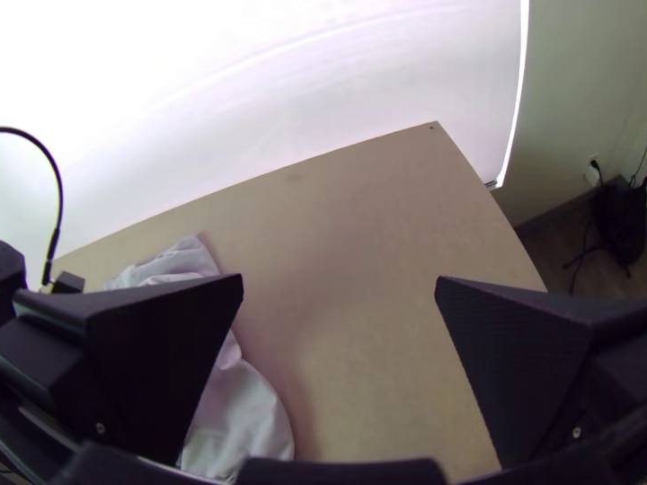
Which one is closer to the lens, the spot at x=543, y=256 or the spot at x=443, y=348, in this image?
The spot at x=443, y=348
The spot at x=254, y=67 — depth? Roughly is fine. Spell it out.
Forty-six centimetres
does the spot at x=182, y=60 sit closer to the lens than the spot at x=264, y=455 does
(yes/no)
No
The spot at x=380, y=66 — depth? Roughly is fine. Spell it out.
Fifty centimetres
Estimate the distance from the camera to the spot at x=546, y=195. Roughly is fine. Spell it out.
One hundred centimetres
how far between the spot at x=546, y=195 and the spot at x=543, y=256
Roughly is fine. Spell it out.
Thirty-one centimetres
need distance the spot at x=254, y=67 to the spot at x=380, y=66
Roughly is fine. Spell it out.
Twenty-three centimetres
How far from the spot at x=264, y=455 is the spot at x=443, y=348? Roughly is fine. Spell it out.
Twenty-six centimetres
